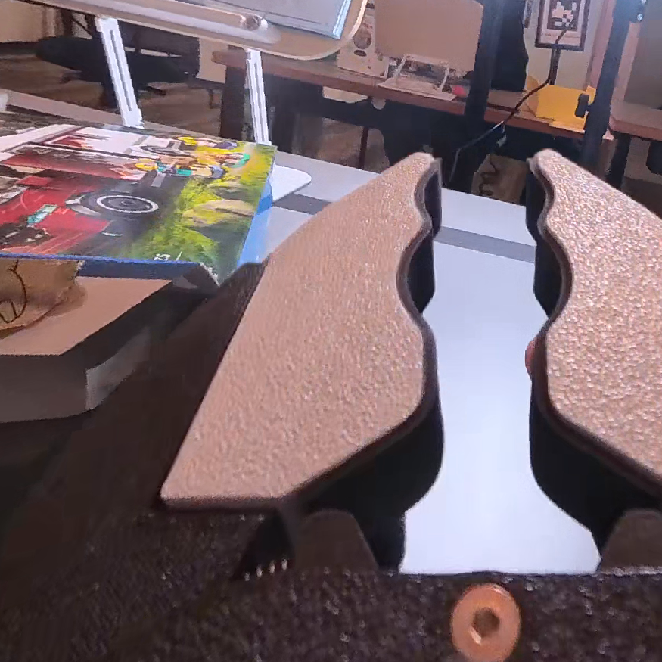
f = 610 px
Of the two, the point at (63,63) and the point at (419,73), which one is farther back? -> point at (63,63)
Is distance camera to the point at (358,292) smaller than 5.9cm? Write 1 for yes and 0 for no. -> 0
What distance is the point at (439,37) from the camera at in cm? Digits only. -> 170.4
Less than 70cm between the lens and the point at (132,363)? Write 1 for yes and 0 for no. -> 1
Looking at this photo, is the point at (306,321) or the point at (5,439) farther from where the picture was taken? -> point at (5,439)
